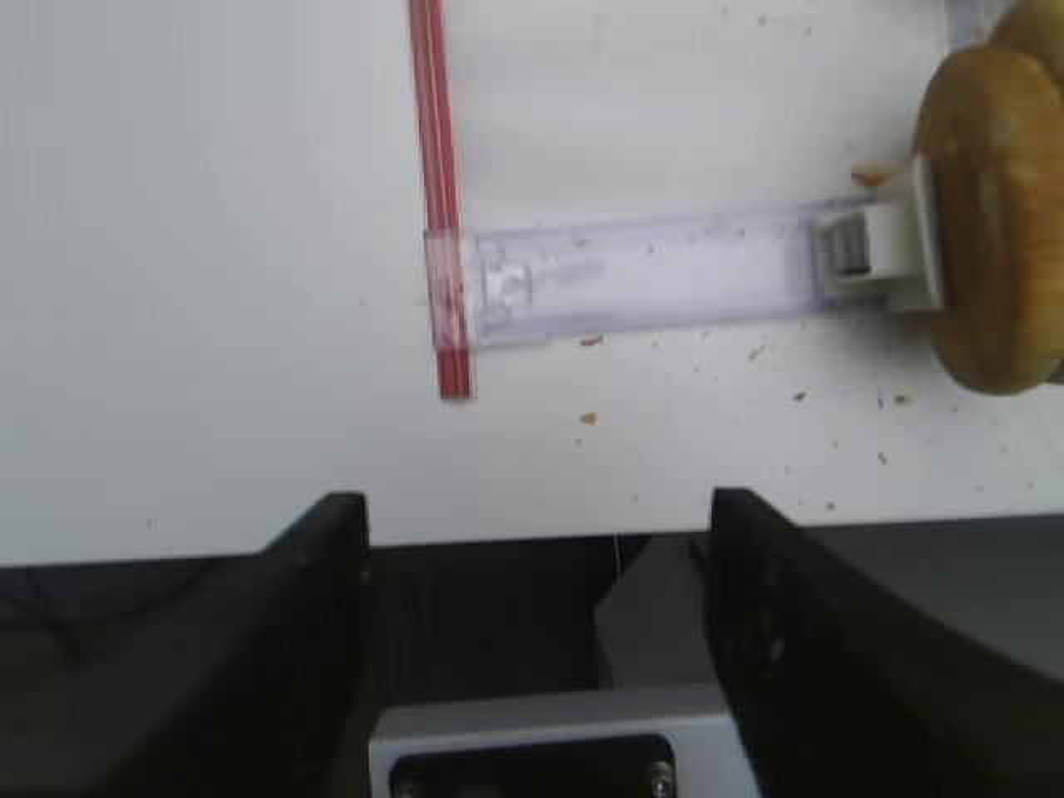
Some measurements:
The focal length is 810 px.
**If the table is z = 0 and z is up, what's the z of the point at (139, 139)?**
Around 0.0 centimetres.

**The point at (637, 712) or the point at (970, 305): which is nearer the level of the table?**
The point at (637, 712).

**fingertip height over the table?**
Around 14.2 centimetres.

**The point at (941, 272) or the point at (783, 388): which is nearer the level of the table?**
The point at (783, 388).

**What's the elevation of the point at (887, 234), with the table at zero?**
Around 4.6 centimetres.

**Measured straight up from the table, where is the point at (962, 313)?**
Around 5.9 centimetres.

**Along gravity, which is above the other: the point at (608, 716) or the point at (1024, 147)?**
The point at (1024, 147).

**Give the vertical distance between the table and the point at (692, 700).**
Around 1.7 centimetres.

